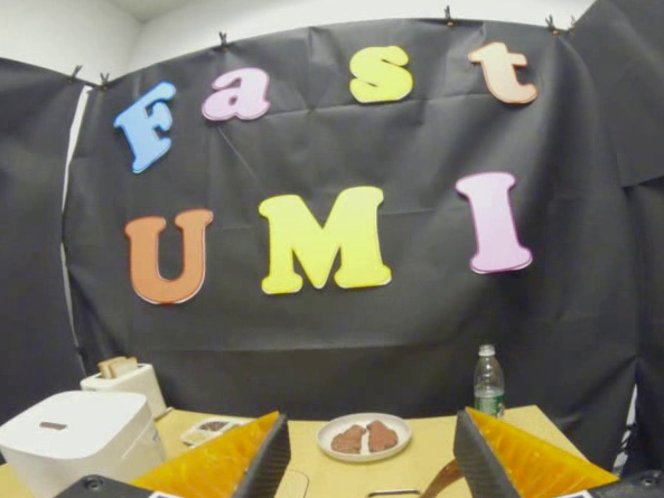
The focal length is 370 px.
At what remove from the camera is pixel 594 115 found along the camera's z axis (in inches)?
34.19

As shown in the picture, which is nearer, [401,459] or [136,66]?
[401,459]

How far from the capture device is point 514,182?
0.890 metres

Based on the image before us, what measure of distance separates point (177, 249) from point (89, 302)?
423mm

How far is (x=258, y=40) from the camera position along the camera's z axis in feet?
3.647

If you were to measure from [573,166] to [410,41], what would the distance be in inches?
28.53

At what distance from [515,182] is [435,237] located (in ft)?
0.963

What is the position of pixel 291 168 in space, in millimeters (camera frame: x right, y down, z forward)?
(-122, -270, 1041)

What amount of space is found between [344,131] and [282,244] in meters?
0.423

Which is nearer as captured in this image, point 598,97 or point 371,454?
point 371,454

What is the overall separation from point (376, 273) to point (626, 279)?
741 mm

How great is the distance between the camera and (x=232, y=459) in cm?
10.3

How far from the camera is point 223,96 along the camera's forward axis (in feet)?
3.557

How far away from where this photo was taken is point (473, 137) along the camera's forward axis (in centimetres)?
95.2

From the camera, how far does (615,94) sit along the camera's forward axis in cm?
77.5

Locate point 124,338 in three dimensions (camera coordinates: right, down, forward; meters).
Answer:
(-0.683, 0.309, 0.998)

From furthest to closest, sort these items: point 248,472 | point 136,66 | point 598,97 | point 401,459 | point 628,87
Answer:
point 136,66 → point 598,97 → point 628,87 → point 401,459 → point 248,472

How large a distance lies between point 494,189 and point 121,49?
1.930m

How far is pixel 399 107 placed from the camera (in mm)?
1016

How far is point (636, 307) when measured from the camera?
2.484ft

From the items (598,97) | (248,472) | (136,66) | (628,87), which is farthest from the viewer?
(136,66)

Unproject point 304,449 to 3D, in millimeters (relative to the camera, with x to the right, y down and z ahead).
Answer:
(-71, 477, 655)

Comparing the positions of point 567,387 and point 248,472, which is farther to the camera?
point 567,387
